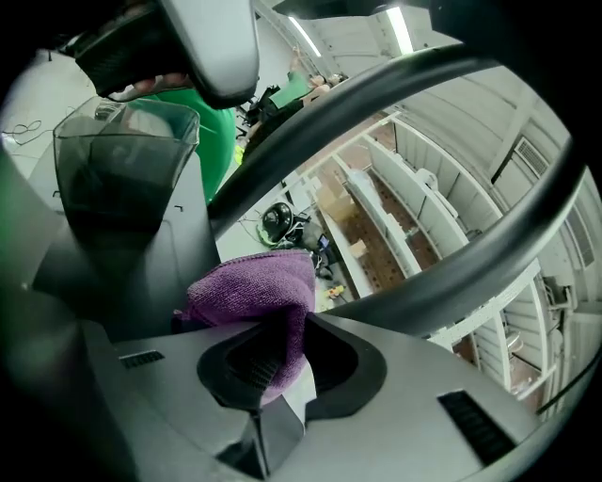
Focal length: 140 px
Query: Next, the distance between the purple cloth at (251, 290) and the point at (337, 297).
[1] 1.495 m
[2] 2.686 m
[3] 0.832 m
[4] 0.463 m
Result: [1]
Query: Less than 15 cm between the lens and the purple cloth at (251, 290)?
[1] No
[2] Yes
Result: [2]
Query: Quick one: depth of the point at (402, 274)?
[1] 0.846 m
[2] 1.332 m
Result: [2]
